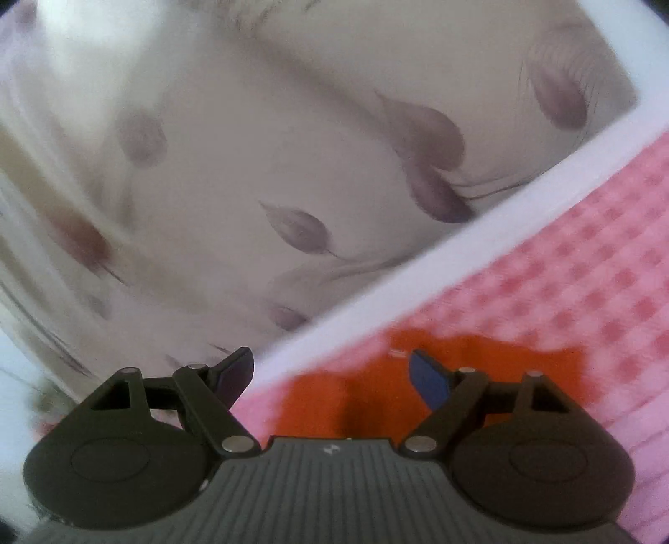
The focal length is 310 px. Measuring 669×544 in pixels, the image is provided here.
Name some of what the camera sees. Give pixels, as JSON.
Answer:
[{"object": "garment", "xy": [501, 368]}]

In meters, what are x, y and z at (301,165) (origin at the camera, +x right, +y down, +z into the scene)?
(-0.031, -0.117, 0.300)

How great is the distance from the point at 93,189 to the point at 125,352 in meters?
0.436

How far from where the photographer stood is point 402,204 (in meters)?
0.306

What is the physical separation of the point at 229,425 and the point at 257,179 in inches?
11.76

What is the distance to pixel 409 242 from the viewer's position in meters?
0.333

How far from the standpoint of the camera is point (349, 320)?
359 mm

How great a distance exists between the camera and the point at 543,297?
0.550 feet

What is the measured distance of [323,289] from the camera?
402 millimetres

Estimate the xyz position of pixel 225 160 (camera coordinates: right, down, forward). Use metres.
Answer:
(-0.115, -0.131, 0.306)

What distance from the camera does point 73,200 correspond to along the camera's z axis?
1.085 feet

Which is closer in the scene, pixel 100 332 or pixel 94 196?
pixel 94 196

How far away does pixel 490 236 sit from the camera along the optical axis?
0.247 m

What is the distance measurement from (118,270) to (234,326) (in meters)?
0.206

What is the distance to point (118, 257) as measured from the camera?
37.5cm

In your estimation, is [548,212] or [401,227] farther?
[401,227]

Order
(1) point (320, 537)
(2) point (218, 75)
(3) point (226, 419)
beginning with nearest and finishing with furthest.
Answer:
(1) point (320, 537) < (3) point (226, 419) < (2) point (218, 75)

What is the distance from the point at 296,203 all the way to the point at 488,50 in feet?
0.817
